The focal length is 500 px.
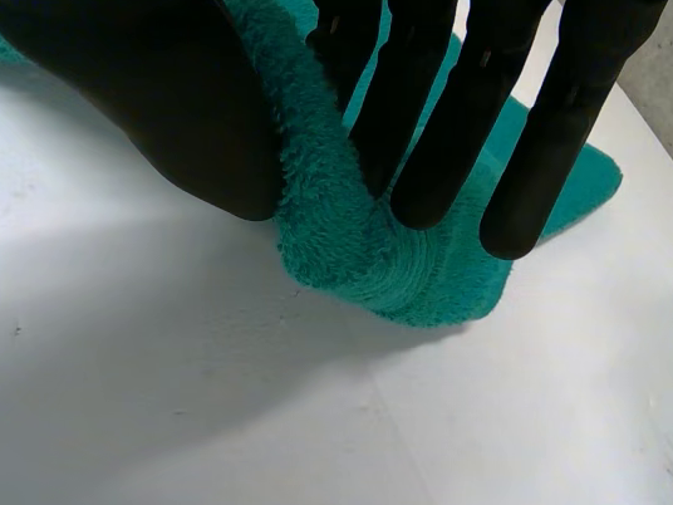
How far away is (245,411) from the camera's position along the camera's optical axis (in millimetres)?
154

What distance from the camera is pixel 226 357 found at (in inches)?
6.27

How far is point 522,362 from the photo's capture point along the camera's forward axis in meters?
0.233

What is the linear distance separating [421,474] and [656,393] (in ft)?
0.625

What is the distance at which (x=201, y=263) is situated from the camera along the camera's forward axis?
17.1cm

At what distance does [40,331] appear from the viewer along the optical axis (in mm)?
136

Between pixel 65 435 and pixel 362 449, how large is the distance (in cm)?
8.9

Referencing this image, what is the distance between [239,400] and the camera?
15.5 centimetres

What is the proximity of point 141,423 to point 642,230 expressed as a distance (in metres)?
0.397

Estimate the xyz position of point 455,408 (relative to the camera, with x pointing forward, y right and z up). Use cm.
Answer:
(19.7, 4.8, -6.3)

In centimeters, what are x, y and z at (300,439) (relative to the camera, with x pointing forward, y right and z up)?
(15.9, -1.1, -5.9)

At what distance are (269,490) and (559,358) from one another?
0.554 feet

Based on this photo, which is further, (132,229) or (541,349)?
(541,349)

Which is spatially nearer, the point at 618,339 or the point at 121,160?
the point at 121,160

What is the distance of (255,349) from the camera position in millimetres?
165

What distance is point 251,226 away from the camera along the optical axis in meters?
0.188

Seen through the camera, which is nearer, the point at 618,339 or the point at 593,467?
the point at 593,467
